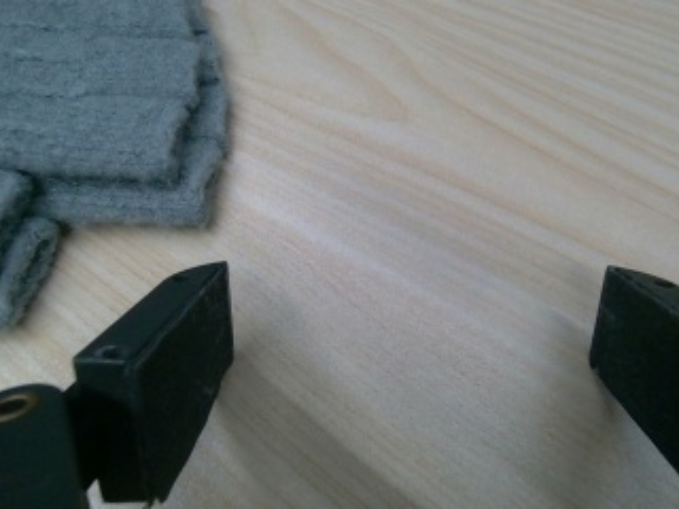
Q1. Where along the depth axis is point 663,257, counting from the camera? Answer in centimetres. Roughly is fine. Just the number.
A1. 11

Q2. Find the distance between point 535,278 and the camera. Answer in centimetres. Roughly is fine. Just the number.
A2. 11

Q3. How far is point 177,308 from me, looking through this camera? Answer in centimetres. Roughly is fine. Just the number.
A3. 7

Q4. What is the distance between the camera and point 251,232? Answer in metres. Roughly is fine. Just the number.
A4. 0.12

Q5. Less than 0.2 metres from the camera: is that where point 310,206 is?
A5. yep

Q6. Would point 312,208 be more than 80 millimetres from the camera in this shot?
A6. yep

